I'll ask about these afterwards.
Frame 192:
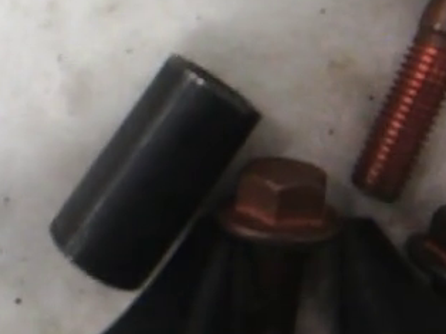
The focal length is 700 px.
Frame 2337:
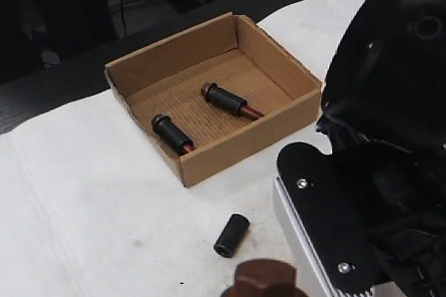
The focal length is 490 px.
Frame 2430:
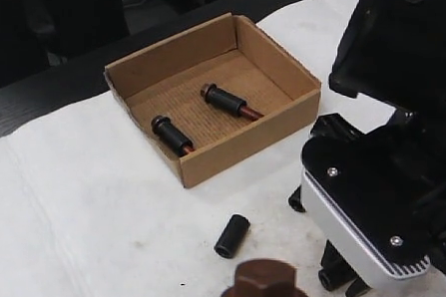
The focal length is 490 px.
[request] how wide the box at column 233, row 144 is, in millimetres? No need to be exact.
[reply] Around 164 mm
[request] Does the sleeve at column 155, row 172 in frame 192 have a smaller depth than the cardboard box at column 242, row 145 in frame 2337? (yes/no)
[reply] Yes
